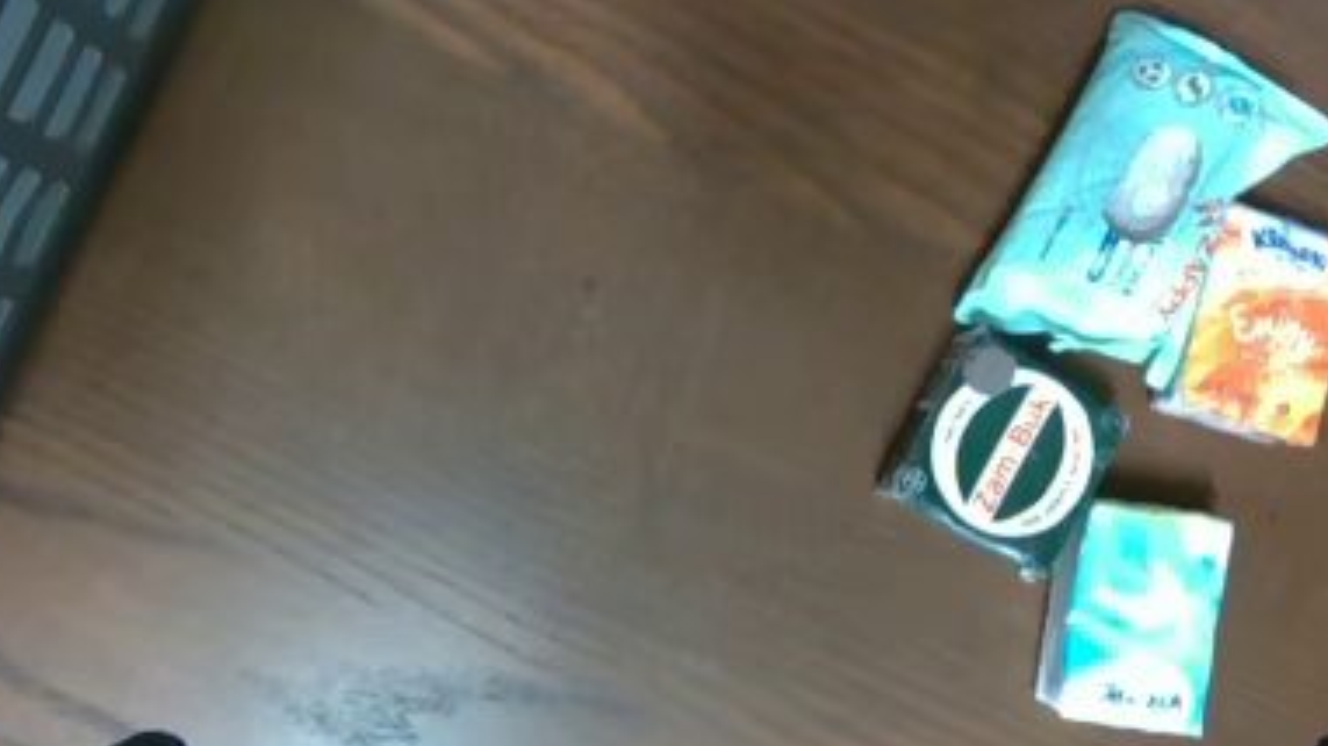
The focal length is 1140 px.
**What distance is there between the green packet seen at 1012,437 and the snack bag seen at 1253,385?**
8.4 cm

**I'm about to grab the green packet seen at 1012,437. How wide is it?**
6.7 cm

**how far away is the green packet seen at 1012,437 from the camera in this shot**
37.8 cm

